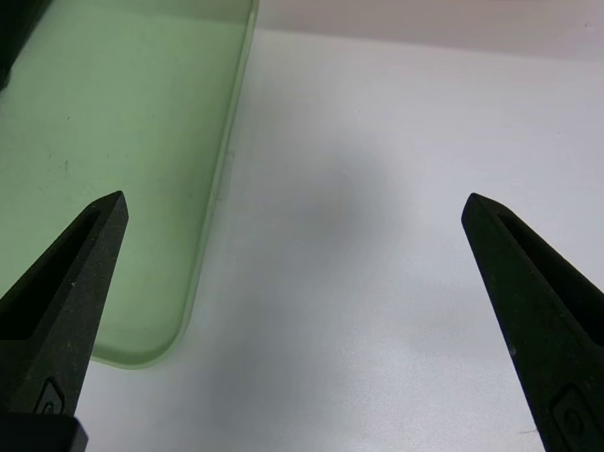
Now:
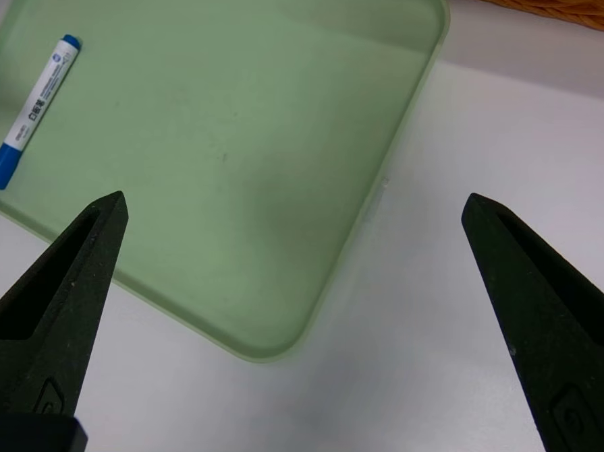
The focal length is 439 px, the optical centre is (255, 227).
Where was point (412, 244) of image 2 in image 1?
[267, 213]
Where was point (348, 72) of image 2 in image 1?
[173, 53]
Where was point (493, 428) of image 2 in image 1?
[373, 369]
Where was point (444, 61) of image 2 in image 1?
[262, 29]
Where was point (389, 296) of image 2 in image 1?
[256, 269]
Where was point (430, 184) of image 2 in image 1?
[272, 151]
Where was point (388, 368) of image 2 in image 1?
[269, 340]
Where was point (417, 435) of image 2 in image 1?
[308, 396]
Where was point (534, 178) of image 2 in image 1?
[363, 126]
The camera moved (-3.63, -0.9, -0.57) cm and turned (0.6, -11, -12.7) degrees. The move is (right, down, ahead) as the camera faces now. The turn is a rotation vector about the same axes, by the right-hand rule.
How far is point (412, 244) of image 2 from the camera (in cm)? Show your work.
Same point in image 1: (267, 213)
Lens distortion: small
Without the rotation = (267, 213) rotated by (-0.6, 11, 12.7) degrees = (355, 230)
Disparity in x = 355 - 412 = -57 px
Pixels from centre = 355 - 255 = 100 px
Depth = (focal length × move right - pixels from centre × move ahead) / disparity = (439 × (-3.63) - 100 × (-0.57)) / (-57) = (-1593.57 - (-57)) / (-57) = -1536.57 / (-57) = 27.0 cm
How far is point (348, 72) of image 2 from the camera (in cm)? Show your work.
Same point in image 1: (173, 53)
Lens distortion: small
Without the rotation = (173, 53) rotated by (-0.6, 11, 12.7) degrees = (297, 55)
Disparity in x = 297 - 348 = -51 px
Pixels from centre = 297 - 255 = 42 px
Depth = (focal length × move right - pixels from centre × move ahead) / disparity = (439 × (-3.63) - 42 × (-0.57)) / (-51) = (-1593.57 - (-23.94)) / (-51) = -1569.63 / (-51) = 30.8 cm
